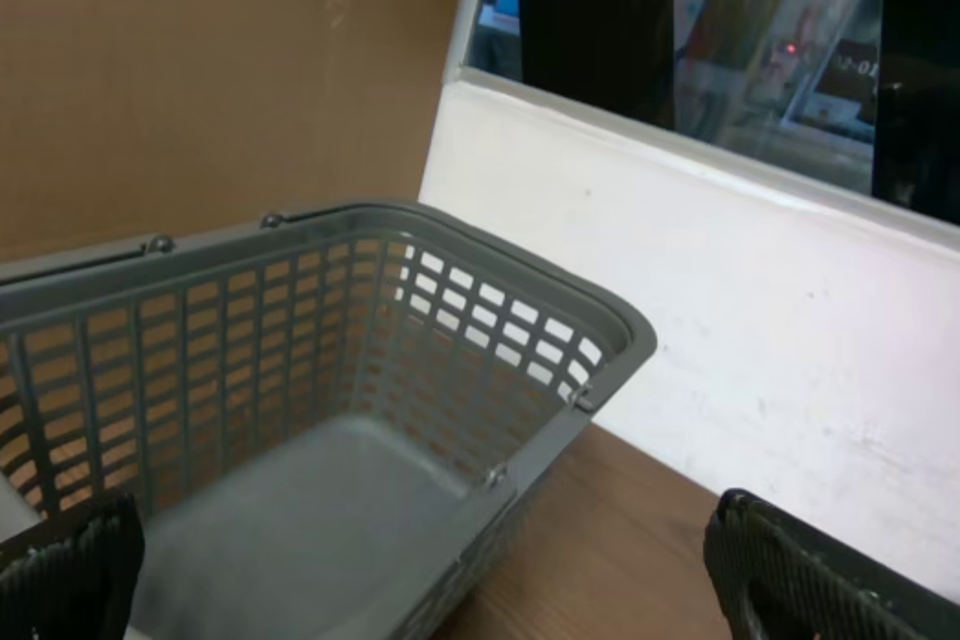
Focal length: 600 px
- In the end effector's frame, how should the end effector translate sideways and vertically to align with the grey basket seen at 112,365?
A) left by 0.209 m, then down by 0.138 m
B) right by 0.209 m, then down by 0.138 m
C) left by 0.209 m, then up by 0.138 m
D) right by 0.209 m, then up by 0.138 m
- A
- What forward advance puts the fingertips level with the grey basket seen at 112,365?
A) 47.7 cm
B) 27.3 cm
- B
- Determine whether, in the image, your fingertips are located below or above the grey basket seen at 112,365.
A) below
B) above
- A
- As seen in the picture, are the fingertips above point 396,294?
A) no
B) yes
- A
